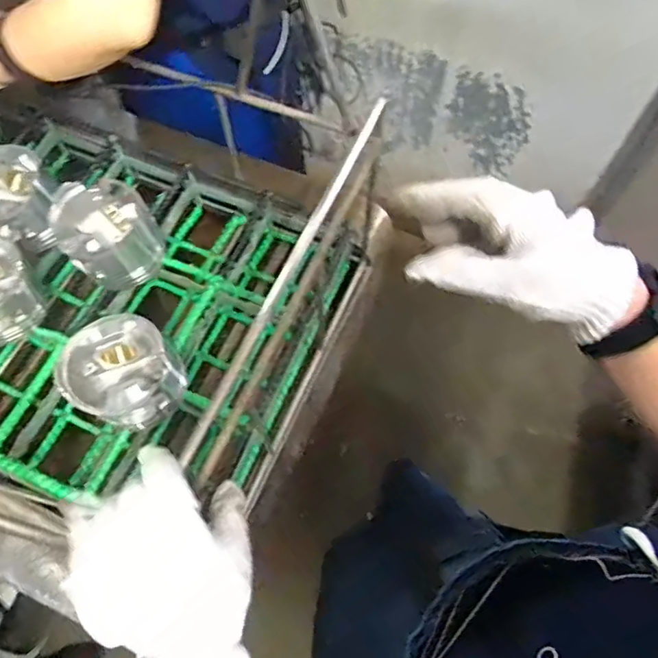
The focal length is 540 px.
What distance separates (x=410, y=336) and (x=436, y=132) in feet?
1.839

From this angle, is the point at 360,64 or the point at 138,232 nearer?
the point at 138,232

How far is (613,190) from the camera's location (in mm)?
1535

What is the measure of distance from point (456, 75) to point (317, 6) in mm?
340

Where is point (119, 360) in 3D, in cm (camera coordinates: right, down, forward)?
(-24.0, 3.6, 61.6)

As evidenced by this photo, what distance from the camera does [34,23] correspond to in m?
0.546

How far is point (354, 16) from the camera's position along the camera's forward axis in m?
1.136

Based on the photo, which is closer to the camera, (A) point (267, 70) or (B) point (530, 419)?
(A) point (267, 70)

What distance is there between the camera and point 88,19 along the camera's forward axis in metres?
0.544

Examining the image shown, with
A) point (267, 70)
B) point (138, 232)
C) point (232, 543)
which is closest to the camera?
point (232, 543)

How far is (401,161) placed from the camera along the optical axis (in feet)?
4.698

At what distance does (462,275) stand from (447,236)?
0.204 feet

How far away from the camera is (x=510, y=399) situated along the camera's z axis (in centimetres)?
145.2

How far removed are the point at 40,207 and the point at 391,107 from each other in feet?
2.964

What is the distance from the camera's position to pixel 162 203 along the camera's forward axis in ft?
2.771

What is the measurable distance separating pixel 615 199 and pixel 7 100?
60.09 inches

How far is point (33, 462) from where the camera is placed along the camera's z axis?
2.313ft

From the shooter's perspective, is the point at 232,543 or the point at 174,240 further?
the point at 174,240

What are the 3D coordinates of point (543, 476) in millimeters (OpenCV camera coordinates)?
(591, 405, 1476)

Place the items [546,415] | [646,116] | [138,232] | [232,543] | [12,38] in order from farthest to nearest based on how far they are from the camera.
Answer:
[546,415], [646,116], [138,232], [12,38], [232,543]

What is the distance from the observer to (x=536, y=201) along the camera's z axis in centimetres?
36.5

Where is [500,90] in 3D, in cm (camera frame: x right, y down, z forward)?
(36.7, -50.9, 114.7)

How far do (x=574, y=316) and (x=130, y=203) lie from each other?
534 millimetres
